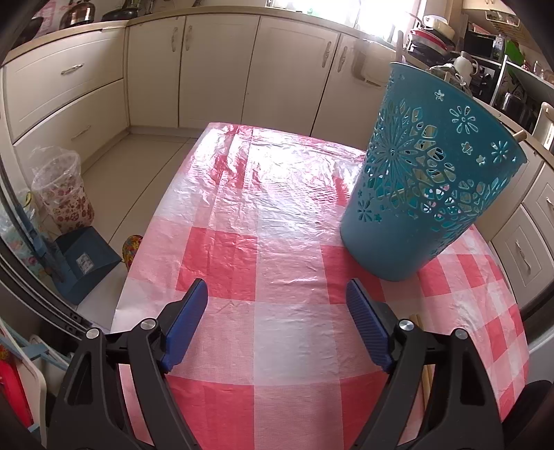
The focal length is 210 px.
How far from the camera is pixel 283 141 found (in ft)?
1.000

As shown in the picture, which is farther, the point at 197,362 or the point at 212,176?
the point at 212,176

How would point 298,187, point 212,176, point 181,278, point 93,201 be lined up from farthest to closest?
point 93,201, point 298,187, point 212,176, point 181,278

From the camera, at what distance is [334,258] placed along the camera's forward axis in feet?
0.585

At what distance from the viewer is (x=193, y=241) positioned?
0.156 m

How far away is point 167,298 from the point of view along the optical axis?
0.398 ft

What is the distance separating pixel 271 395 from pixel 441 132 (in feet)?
0.581

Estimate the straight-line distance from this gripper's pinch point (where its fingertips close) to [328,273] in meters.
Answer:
0.056

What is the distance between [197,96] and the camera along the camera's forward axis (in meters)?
0.919

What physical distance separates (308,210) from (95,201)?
945 mm

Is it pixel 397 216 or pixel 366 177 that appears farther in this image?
pixel 366 177

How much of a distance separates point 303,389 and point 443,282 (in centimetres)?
19.8

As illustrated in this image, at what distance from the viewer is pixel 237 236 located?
17.0 centimetres

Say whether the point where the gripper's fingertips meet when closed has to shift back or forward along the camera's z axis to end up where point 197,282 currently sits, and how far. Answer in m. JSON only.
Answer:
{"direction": "back", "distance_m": 0.022}

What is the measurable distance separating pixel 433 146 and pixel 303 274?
0.128m

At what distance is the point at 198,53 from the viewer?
73.8cm

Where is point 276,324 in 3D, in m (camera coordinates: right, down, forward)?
(0.000, 0.065, 0.129)

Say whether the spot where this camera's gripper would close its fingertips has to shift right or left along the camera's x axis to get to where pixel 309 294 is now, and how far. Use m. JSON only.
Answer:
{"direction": "right", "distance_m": 0.025}

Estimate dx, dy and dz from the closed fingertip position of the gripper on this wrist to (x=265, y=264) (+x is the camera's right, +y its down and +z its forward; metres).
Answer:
(-0.008, -0.005, 0.028)

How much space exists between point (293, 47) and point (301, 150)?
819 mm

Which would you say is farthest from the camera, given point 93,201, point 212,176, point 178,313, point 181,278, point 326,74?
point 326,74

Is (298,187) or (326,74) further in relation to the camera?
(326,74)

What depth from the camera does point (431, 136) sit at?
0.290 ft

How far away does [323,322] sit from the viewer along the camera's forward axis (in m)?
0.136

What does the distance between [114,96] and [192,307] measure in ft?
4.338

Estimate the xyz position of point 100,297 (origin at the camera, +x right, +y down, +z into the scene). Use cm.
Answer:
(-52.3, 21.8, 45.2)

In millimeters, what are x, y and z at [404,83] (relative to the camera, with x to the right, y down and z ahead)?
(79, -87, 91)
